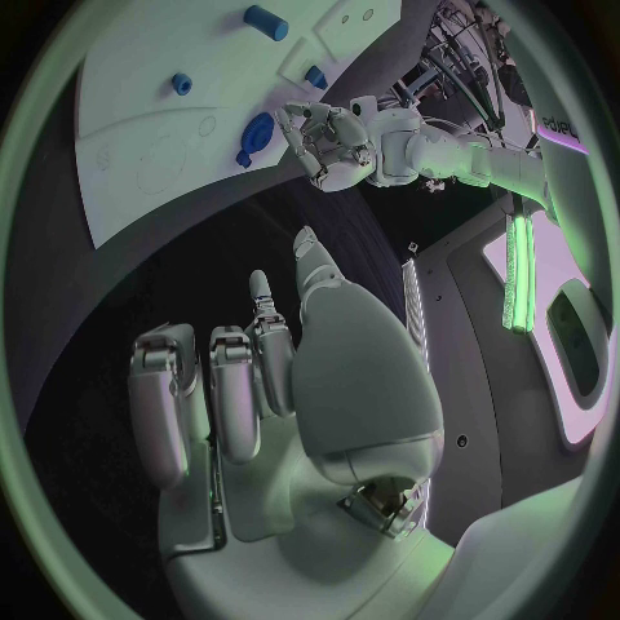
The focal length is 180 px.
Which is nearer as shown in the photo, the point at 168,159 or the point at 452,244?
the point at 168,159

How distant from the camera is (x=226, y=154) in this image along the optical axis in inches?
8.00

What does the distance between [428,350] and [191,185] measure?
187.4 cm

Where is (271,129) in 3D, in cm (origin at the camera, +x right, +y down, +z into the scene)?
(-5.3, -22.7, 21.4)

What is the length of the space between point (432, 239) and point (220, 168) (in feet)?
9.44

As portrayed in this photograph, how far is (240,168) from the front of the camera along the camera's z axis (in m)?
0.26

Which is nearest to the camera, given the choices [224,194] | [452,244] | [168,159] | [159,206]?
[168,159]

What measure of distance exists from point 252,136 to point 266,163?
0.14 meters

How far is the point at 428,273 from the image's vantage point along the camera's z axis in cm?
194.4

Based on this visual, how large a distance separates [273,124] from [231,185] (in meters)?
0.14

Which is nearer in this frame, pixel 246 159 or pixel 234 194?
pixel 246 159

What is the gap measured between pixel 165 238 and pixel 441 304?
7.162 ft

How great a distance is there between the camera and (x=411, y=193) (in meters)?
1.96

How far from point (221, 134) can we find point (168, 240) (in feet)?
0.56

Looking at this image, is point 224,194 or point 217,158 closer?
point 217,158

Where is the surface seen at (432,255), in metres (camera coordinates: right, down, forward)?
(1.811, -0.634, 2.057)

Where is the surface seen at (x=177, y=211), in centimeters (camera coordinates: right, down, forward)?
(-19.8, -12.3, 21.0)

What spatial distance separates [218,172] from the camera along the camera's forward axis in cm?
22.3

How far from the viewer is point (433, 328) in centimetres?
149.5

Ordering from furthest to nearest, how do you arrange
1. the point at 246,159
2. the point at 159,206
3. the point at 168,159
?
the point at 246,159
the point at 159,206
the point at 168,159

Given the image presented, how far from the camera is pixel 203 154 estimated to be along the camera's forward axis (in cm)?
16.5

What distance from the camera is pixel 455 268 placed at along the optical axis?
1642mm

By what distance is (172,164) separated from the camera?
13.6 centimetres
